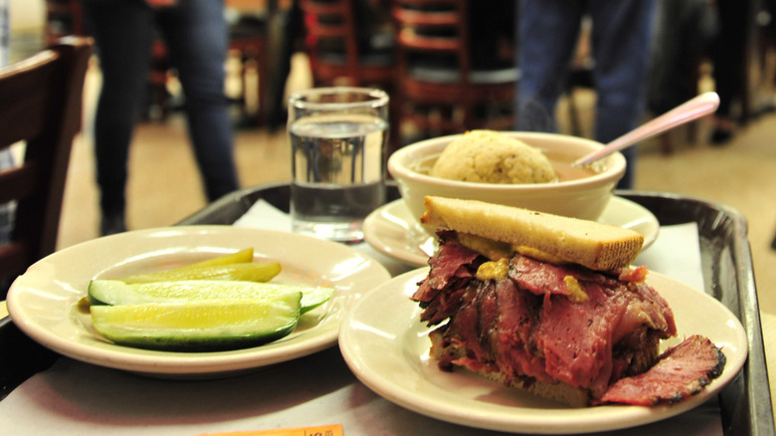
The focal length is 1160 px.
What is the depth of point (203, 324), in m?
0.55
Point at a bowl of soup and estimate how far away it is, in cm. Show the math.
Pixel: (523, 195)
Edges: (390, 173), (619, 179)
Size in the image = sqrt((619 - 390)**2 + (179 - 173)**2) = 229 px
Physical size ~ 13.1 cm
Distance from the camera = focal length * physical size / size in the image = 1160 * 13.1 / 229 = 66.4 cm
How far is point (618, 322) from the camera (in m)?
0.51
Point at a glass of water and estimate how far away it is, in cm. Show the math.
Pixel: (337, 160)
Edges: (329, 238), (343, 87)
Size in the image = sqrt((343 - 329)**2 + (238 - 87)**2) = 152 px
Physical size ~ 10.1 cm
Distance from the camera = focal length * physical size / size in the image = 1160 * 10.1 / 152 = 77.1 cm
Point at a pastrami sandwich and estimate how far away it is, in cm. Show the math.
Pixel: (552, 308)
Edges: (424, 221), (710, 379)
Size in the image = sqrt((710 - 424)**2 + (379 - 221)**2) = 327 px
Physical size ~ 14.7 cm
Distance from the camera = focal length * physical size / size in the image = 1160 * 14.7 / 327 = 52.1 cm
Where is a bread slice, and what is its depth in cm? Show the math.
Pixel: (538, 232)
Edges: (427, 208), (638, 254)
Size in the image = sqrt((638 - 427)**2 + (254 - 208)**2) = 216 px
Physical size ~ 9.9 cm
Distance from the camera = focal length * physical size / size in the image = 1160 * 9.9 / 216 = 53.2 cm
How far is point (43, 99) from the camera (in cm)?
74.6
